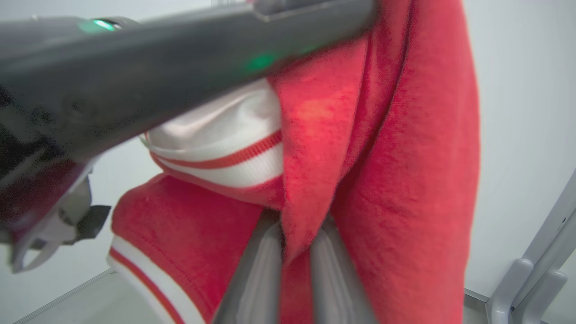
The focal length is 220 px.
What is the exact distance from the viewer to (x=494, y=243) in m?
0.499

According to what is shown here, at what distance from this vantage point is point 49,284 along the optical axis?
0.508 meters

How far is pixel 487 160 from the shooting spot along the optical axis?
468 millimetres

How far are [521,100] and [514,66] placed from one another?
6.7cm

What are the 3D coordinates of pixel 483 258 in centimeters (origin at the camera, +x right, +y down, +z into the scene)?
(47.2, 23.4, 51.8)

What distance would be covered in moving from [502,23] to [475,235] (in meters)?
0.456

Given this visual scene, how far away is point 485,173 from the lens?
1.558ft

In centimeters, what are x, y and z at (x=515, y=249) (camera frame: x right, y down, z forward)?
(51.4, 20.0, 47.9)

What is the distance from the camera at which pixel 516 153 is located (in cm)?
43.8

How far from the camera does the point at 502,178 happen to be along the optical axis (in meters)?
0.461

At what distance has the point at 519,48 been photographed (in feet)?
1.288

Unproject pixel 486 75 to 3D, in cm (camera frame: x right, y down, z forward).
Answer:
(39.9, -17.5, 43.2)

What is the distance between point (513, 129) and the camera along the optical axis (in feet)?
1.414

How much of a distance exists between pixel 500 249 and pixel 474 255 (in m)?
0.054

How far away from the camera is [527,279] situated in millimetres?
475
